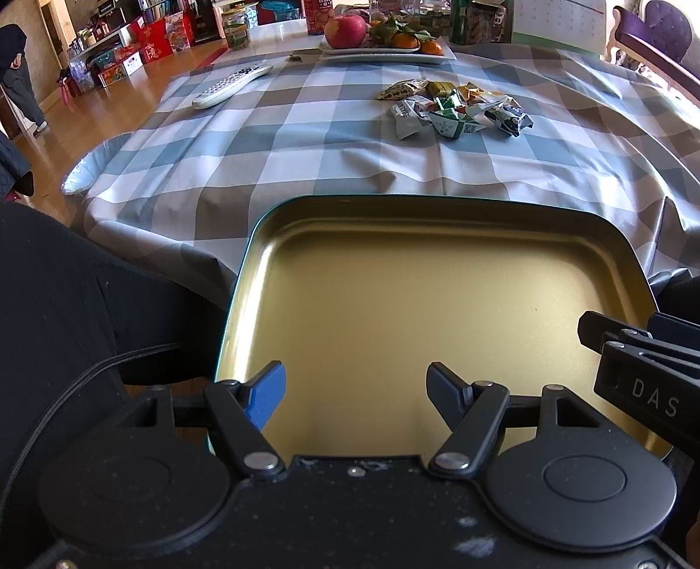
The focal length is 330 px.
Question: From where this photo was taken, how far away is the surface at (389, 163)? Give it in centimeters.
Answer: 32.4 cm

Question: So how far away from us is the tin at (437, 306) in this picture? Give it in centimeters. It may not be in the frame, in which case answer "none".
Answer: 23.0 cm

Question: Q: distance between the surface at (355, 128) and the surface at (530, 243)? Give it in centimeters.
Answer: 25.1 cm

